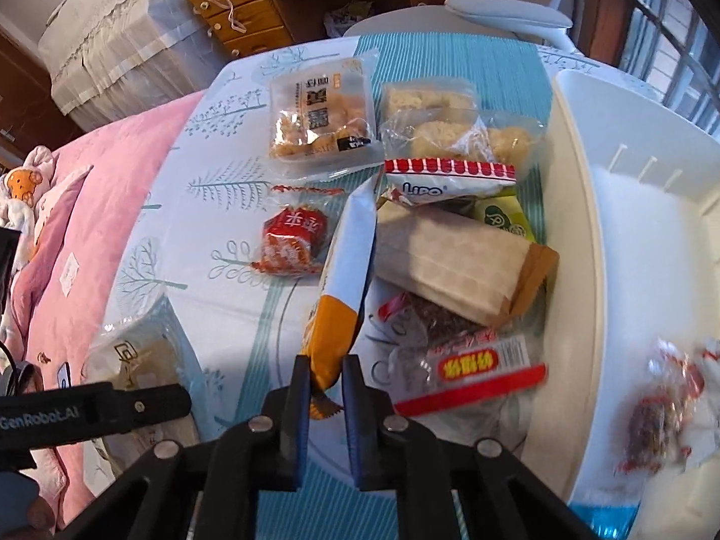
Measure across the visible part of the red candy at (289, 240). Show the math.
Real span ≈ 4.7 cm
Edges: (285, 274), (294, 208)
Span in pixels = √((294 - 285)² + (274 - 208)²) = 67 px
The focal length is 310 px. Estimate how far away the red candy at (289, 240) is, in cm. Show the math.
Distance = focal length × real span / span in pixels = 310 × 4.7 / 67 = 21.7 cm
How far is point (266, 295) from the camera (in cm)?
23.5
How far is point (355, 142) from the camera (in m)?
0.207
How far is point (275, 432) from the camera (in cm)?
7.3
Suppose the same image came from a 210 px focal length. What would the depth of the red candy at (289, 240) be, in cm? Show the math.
Distance = focal length × real span / span in pixels = 210 × 4.7 / 67 = 14.7 cm
